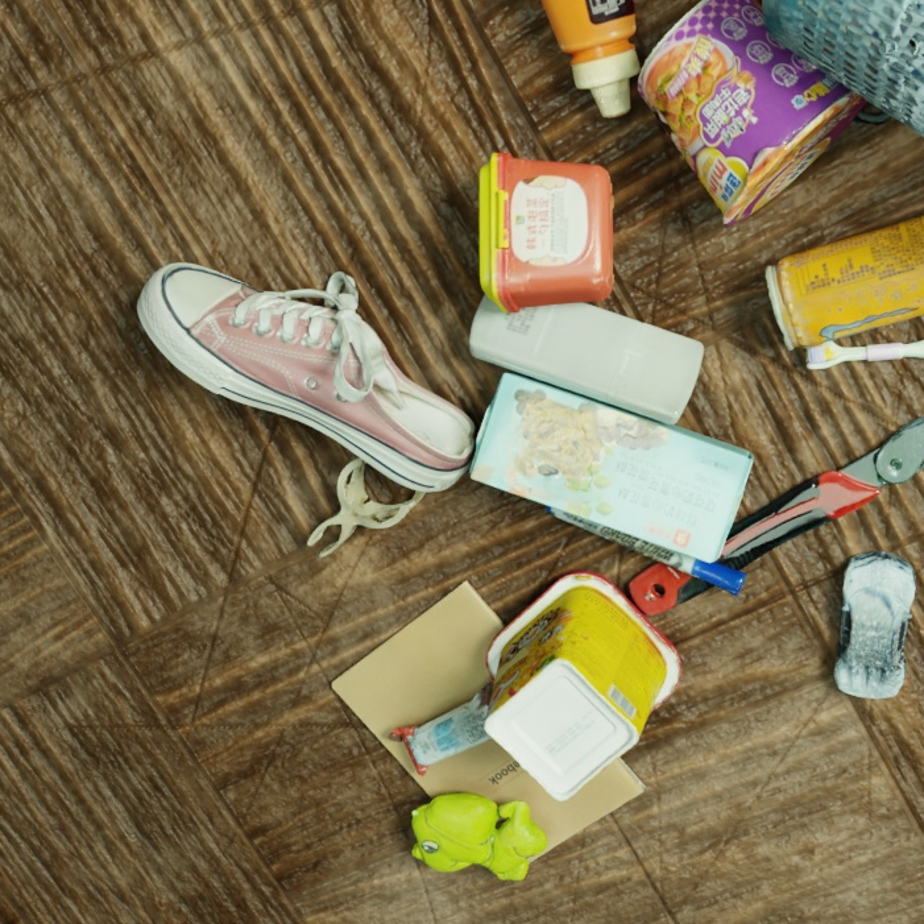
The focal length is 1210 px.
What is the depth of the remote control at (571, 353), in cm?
78.8
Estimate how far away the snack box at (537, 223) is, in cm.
74.8
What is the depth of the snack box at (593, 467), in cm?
79.9
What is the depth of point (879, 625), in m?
0.80
